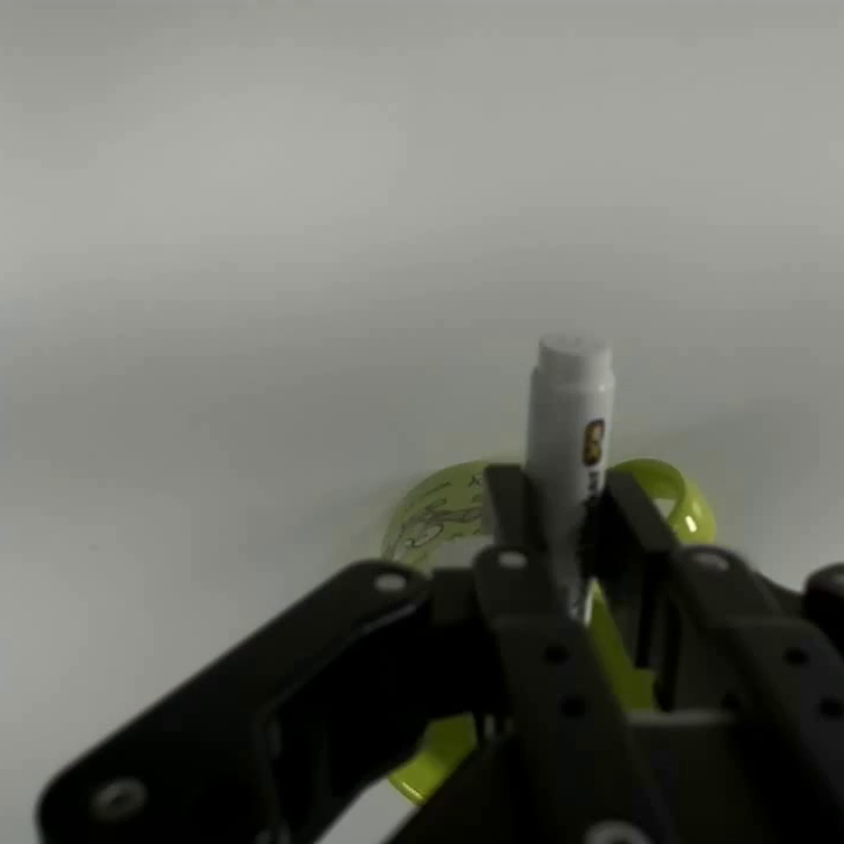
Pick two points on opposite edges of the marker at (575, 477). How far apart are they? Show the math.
Actual span ≈ 1.5 cm
Endpoints: (525, 472), (604, 480)
Span in pixels = √((604 − 525)² + (480 − 472)²) = 79 px
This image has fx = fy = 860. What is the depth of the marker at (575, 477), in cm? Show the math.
Distance from the camera = focal length × actual span / span in pixels = 860 × 1.5 / 79 = 16.3 cm
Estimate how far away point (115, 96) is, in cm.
29.0
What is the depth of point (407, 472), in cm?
32.6
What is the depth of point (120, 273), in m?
0.306
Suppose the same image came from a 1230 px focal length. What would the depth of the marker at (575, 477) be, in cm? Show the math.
Distance from the camera = focal length × actual span / span in pixels = 1230 × 1.5 / 79 = 23.4 cm
